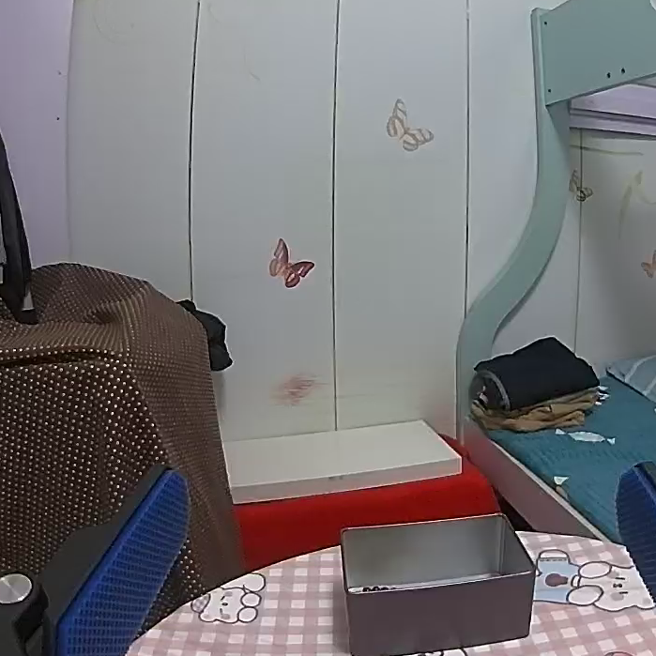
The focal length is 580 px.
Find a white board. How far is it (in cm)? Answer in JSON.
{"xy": [402, 24], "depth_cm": 159.1}
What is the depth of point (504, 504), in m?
1.572
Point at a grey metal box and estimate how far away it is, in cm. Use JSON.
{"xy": [453, 584], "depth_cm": 39.0}
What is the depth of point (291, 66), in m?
1.522
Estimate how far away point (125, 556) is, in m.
0.086
